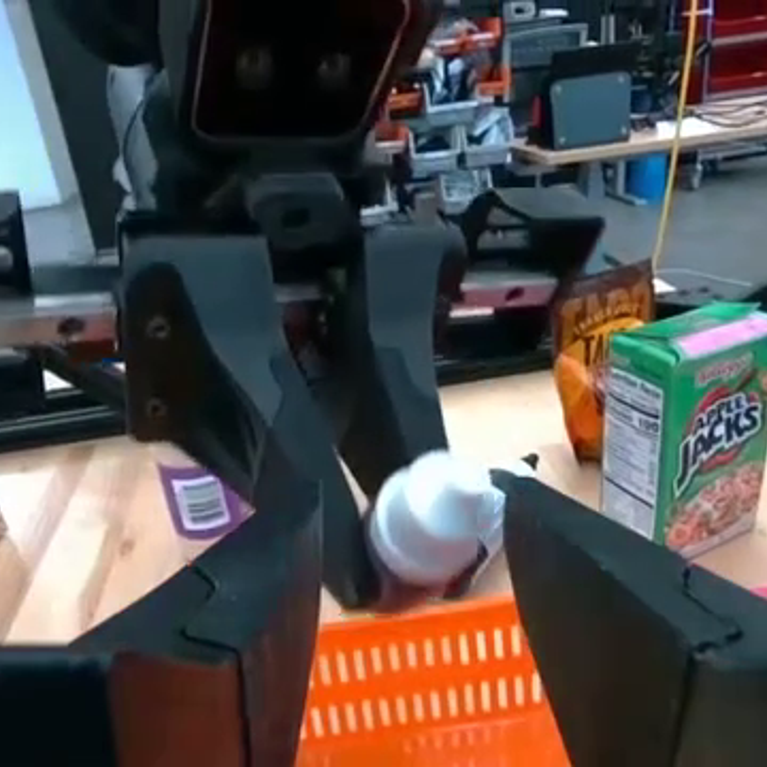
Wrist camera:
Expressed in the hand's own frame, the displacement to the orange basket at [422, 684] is 2.0 centimeters right, 15.6 centimeters down and 12.4 centimeters forward.
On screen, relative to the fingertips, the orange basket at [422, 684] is lower.
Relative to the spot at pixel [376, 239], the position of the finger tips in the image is lower.
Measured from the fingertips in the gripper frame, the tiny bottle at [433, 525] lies 0.3 centimeters right, 0.4 centimeters down and 0.1 centimeters forward.
